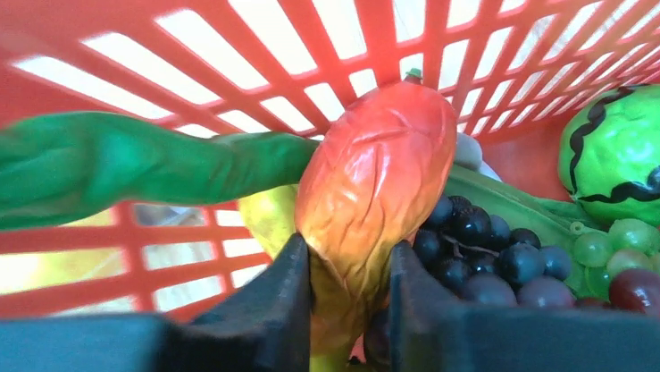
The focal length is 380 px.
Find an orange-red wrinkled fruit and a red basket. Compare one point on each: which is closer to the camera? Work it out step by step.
Orange-red wrinkled fruit: pixel (374, 177), depth ≈ 11.7 cm
Red basket: pixel (221, 59), depth ≈ 9.7 cm
Compare the depths: 9.7 < 11.7
Answer: red basket
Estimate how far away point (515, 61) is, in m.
0.146
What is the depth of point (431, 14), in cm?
10.1
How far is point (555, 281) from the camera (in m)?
0.147
